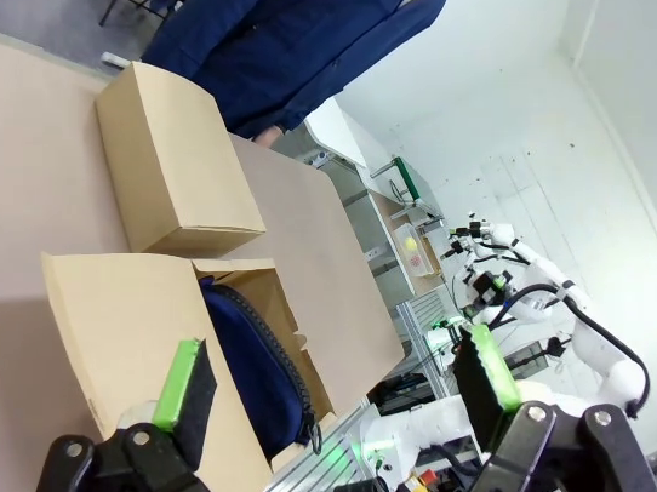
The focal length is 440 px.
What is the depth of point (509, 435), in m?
0.08
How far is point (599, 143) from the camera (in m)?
3.00
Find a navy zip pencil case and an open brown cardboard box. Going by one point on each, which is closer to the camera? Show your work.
Navy zip pencil case: pixel (255, 362), depth ≈ 46.1 cm
Open brown cardboard box: pixel (138, 335), depth ≈ 32.4 cm
Comparison: 32.4 < 46.1
Answer: open brown cardboard box
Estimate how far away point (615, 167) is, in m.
2.93
